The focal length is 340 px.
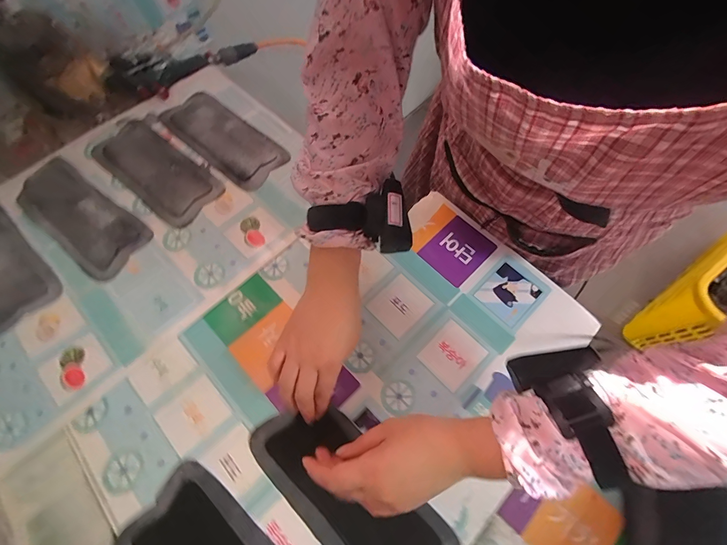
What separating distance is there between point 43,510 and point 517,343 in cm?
53.0

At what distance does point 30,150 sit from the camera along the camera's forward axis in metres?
0.512

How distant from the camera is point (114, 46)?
57.5cm

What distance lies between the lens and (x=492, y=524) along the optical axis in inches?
13.64

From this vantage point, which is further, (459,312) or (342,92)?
(459,312)

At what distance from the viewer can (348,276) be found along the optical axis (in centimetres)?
34.4

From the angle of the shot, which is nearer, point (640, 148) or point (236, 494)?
point (640, 148)

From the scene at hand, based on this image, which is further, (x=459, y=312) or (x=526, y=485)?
(x=459, y=312)

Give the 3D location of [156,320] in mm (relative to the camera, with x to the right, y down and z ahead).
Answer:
(-252, 58, 413)

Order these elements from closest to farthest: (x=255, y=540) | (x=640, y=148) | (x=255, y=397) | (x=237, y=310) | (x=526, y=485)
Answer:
(x=640, y=148)
(x=526, y=485)
(x=255, y=540)
(x=255, y=397)
(x=237, y=310)

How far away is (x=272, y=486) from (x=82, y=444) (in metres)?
0.208

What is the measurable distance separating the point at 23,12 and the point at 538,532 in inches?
35.09

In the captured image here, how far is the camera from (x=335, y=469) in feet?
0.949

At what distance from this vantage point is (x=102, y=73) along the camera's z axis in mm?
525

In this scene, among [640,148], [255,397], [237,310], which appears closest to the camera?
[640,148]

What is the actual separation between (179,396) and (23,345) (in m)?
0.198

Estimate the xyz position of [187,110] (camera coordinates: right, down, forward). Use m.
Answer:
(-0.284, -0.261, 0.547)

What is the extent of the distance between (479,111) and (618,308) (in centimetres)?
130.5

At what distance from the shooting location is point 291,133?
54.2 centimetres

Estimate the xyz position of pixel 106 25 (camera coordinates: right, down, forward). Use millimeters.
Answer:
(-418, -402, 552)

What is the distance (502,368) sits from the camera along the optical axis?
0.400 meters

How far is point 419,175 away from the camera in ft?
2.028

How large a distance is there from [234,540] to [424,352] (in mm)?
270
